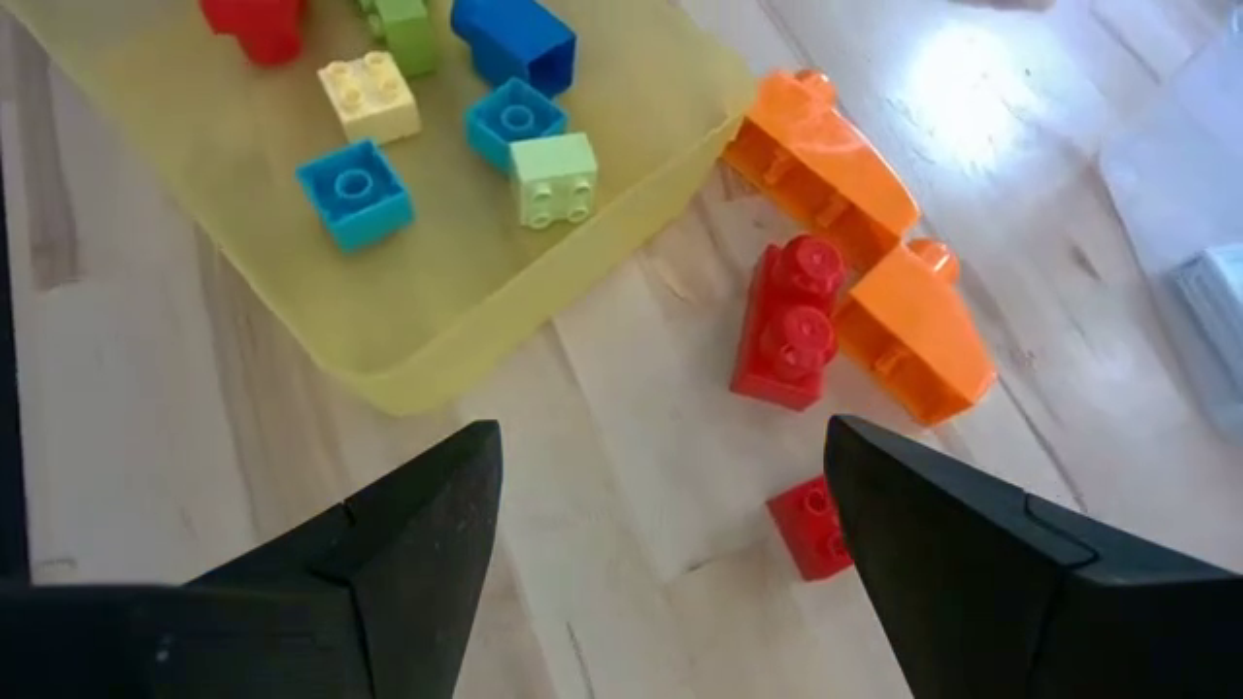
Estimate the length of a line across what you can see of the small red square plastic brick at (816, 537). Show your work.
True span ≈ 3.0 cm
Edges: (794, 490), (834, 574)
Apparent span = √((834 − 794)² + (574 − 490)²) = 93 px
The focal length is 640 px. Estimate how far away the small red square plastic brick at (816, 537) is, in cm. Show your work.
Depth = focal length × true span ÷ apparent span = 640 × 3.0 ÷ 93 = 20.6 cm
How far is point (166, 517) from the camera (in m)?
0.210
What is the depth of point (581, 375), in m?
0.251
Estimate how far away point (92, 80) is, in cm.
27.7
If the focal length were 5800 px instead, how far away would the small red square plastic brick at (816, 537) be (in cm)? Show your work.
Depth = focal length × true span ÷ apparent span = 5800 × 3.0 ÷ 93 = 187.1 cm
